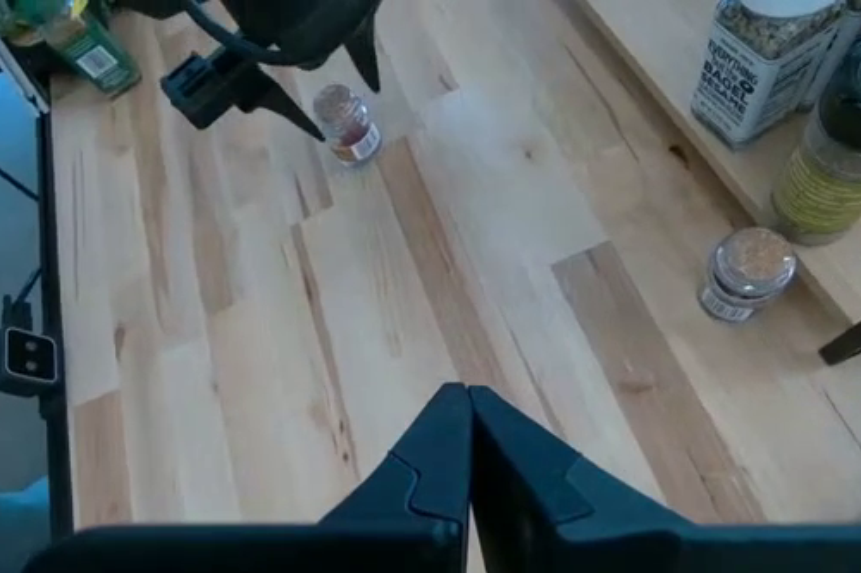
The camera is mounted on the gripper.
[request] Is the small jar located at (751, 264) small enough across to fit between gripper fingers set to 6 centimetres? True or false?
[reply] True
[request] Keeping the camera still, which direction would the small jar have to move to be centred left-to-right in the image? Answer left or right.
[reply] Left
